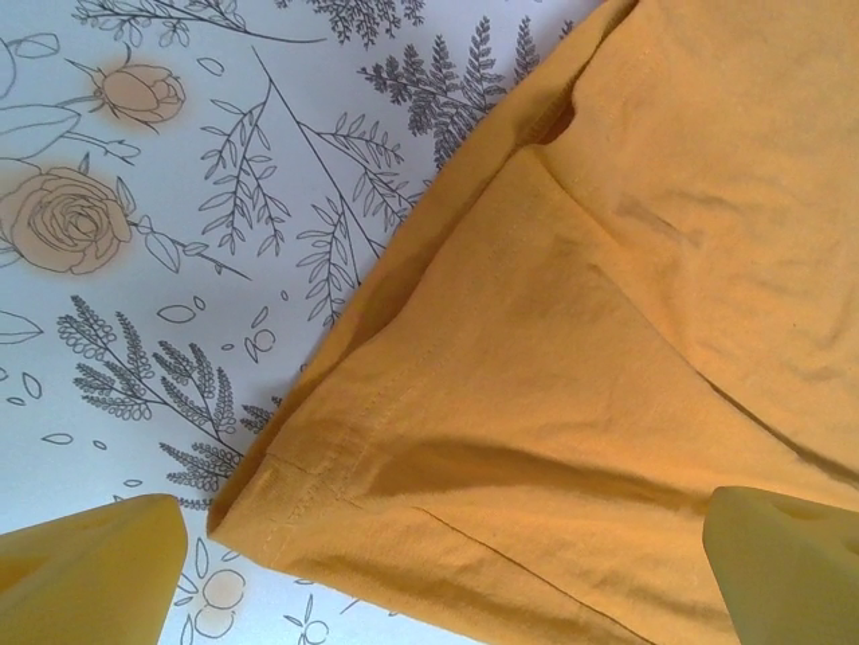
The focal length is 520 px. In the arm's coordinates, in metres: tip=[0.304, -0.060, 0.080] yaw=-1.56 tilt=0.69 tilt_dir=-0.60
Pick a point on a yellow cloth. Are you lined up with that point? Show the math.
Yellow cloth: pixel (604, 329)
Spot straight below the gripper: (350, 463)
Gap right in the image ≈ 0.090 m
Gap up in the image ≈ 0.040 m
Image right, in the arm's axes = (cos(yaw), sin(yaw)) = (cos(-1.56), sin(-1.56)) = (0.011, -1.000)
Image up, in the arm's axes = (-sin(yaw), cos(yaw)) = (1.000, 0.011)
Move = gap right · image right + gap up · image up = 0.090 · (0.011, -1.000) + 0.040 · (1.000, 0.011) = (0.041, -0.090) m
New position = tip + move = (0.304, -0.060) + (0.041, -0.090) = (0.345, -0.150) m
Distance to move = √(0.041² + (-0.090)²) = 0.099 m
Lined up (within 0.02 m)? 0.099 ≥ 0.02, so no
